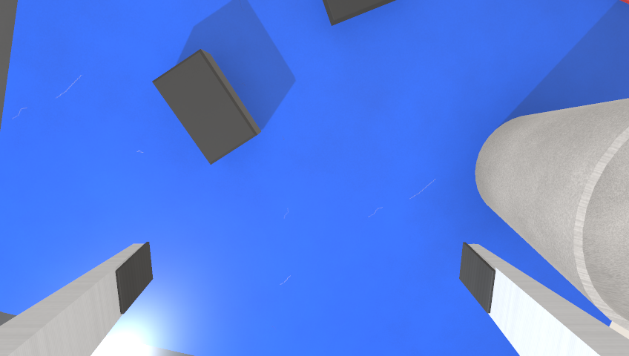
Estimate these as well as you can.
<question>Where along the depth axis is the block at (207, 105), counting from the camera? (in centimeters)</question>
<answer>17.9 centimeters</answer>
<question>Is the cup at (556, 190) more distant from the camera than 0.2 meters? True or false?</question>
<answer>False</answer>
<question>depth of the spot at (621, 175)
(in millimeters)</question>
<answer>189 millimeters</answer>
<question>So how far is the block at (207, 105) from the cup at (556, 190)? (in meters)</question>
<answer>0.151 meters</answer>
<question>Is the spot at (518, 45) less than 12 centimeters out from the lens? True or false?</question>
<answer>False</answer>
